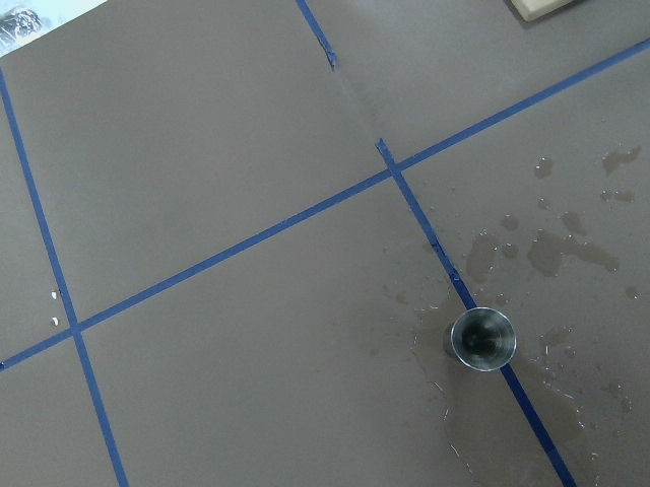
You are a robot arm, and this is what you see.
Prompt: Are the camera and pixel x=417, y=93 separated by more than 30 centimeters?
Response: Yes.

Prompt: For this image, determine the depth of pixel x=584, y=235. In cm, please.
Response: Pixel x=584, y=235 sits about 47.5 centimeters away.

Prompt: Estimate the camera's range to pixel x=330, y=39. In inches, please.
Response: About 22.3 inches.

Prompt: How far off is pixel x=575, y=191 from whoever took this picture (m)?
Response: Somewhere near 0.486 meters.

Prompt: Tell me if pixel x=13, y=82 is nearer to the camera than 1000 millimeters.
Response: Yes.

